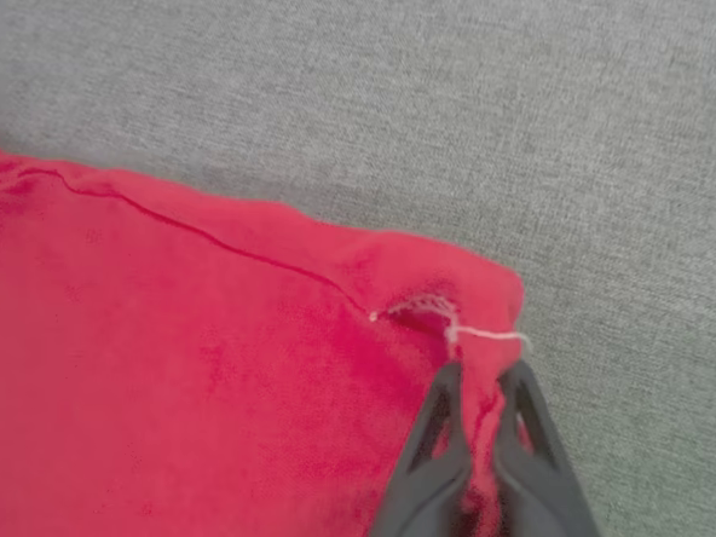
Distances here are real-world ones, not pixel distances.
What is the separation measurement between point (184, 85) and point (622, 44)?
14.9 centimetres

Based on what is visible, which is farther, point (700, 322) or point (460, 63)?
point (460, 63)

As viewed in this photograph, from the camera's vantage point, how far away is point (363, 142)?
19.5 centimetres

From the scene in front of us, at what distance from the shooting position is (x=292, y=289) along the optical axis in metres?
0.17

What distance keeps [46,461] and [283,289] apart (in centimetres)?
7.7

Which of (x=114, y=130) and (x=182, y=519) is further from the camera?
(x=114, y=130)

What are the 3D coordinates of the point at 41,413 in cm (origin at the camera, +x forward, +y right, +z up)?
(18.1, -8.5, -4.0)

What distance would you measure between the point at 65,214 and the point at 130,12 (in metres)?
0.09

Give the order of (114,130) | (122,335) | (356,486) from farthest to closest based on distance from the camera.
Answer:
(114,130), (122,335), (356,486)

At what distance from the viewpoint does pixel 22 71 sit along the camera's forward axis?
23.7 centimetres

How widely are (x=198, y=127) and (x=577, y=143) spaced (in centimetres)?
12.4

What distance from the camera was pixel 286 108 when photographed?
0.21m

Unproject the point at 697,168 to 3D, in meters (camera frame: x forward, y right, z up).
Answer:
(0.169, 0.104, 0.031)

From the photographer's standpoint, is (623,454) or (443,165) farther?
(443,165)

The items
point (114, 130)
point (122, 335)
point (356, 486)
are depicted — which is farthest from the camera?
point (114, 130)

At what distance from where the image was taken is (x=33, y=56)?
238 mm

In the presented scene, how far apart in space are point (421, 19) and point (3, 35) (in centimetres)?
15.6

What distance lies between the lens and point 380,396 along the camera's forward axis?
0.16 m

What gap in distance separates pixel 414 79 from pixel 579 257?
81mm

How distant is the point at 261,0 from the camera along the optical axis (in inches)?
8.76

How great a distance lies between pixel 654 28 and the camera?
187mm

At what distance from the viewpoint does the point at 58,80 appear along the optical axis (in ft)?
0.76

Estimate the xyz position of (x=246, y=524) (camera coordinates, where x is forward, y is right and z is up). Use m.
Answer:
(0.158, -0.027, -0.065)
